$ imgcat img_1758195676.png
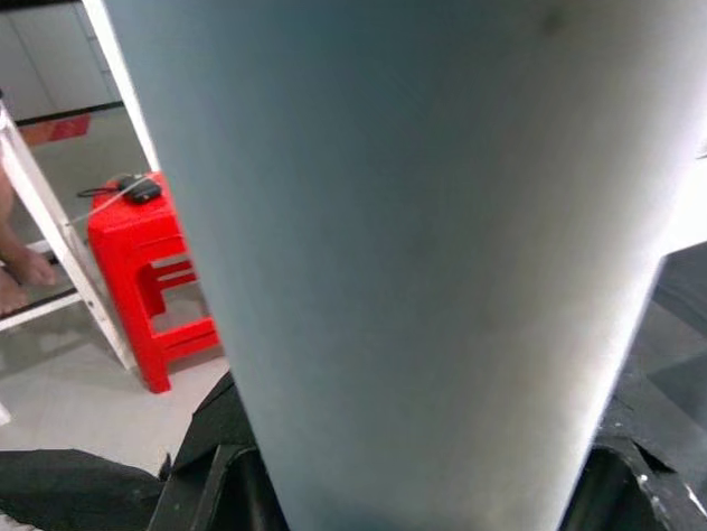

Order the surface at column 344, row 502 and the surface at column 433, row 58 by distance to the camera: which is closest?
the surface at column 433, row 58
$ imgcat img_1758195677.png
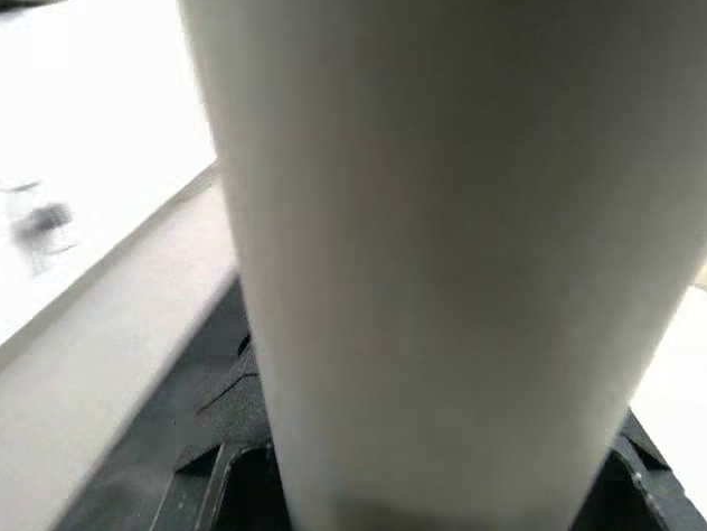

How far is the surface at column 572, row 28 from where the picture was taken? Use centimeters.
roughly 3.2 cm
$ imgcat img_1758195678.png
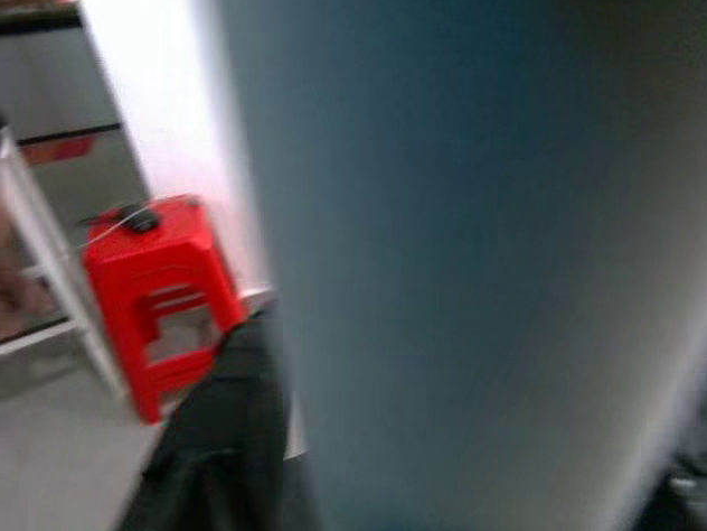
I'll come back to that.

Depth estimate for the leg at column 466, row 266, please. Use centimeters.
roughly 4.6 cm
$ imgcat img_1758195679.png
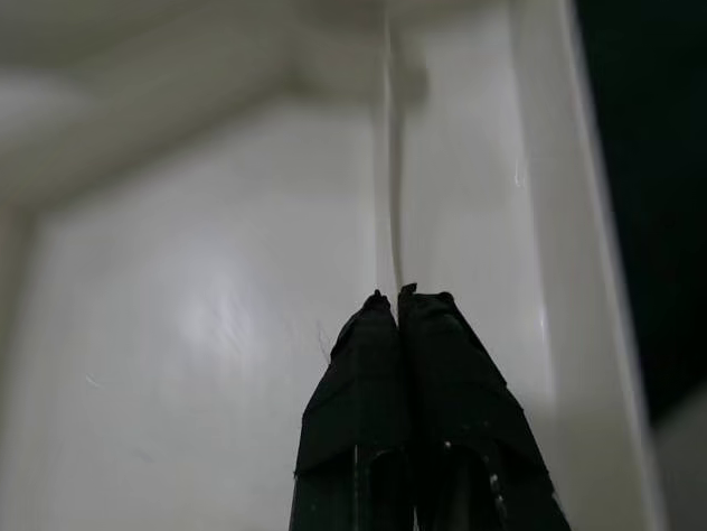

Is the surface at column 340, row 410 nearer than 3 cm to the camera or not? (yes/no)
no
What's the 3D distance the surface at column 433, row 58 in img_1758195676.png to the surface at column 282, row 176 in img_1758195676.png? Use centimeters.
roughly 1.6 cm
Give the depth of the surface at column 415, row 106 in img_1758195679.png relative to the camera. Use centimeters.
roughly 16.5 cm
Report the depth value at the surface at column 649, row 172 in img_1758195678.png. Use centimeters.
roughly 4.2 cm
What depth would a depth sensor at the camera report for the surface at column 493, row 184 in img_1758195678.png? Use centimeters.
roughly 4.2 cm
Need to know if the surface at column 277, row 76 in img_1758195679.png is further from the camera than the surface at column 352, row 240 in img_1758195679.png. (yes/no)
yes
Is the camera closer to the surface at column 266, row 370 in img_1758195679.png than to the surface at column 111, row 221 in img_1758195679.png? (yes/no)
yes
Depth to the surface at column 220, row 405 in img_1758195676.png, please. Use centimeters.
roughly 7.1 cm
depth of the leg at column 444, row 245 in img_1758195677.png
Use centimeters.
roughly 4.0 cm
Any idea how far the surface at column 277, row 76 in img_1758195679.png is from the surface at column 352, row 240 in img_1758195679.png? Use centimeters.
roughly 7.2 cm
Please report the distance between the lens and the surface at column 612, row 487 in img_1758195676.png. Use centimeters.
roughly 6.2 cm
